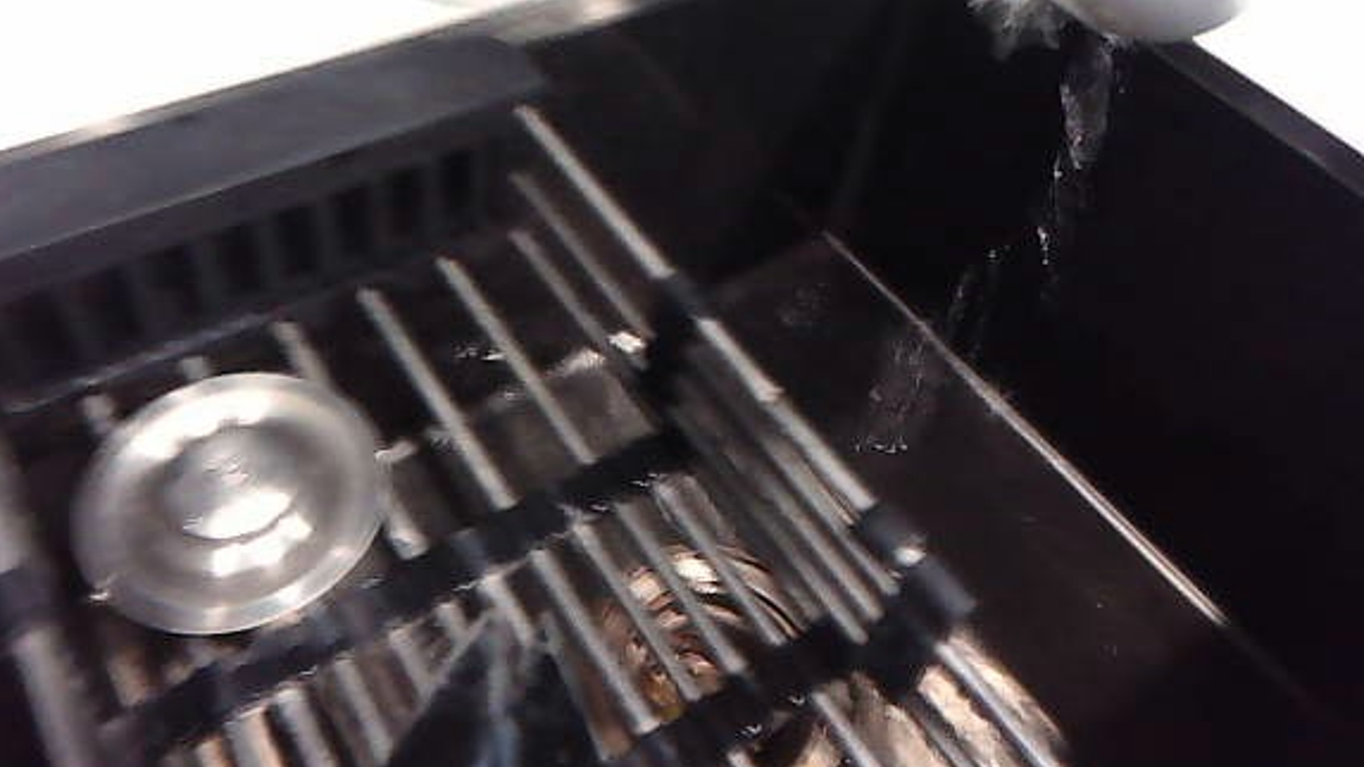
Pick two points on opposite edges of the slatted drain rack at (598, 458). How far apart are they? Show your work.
Real size ≈ 19.9 cm
Opposite edges: (34, 703), (826, 443)
Size in pixels = √((826 - 34)² + (703 - 443)²) = 834 px
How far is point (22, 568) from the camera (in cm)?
25.1
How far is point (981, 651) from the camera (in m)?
0.47
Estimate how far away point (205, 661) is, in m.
0.30
